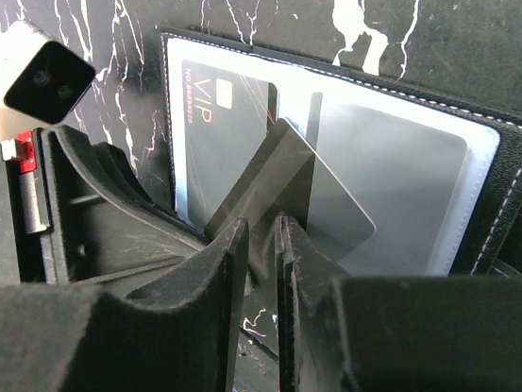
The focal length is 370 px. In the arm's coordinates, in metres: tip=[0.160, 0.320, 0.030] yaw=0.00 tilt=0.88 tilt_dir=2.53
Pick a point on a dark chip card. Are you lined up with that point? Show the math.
Dark chip card: at (229, 107)
Where the gripper would land if lowered straight down: (276, 216)
Error right in the image ~ -0.023 m
Error up in the image ~ 0.043 m
Image right, in the arm's axes = (cos(yaw), sin(yaw)) = (cos(0.00), sin(0.00)) = (1.000, 0.000)
Image up, in the arm's axes = (-sin(yaw), cos(yaw)) = (0.000, 1.000)
Move = error right * image right + error up * image up = -0.023 * (1.000, 0.000) + 0.043 * (0.000, 1.000) = (-0.023, 0.043) m
Goal = tip + move = (0.160, 0.320) + (-0.023, 0.043) = (0.137, 0.363) m
Distance to move = sqrt((-0.023)**2 + 0.043**2) = 0.049 m
Lined up (within 0.02 m)? 0.049 >= 0.02, so no
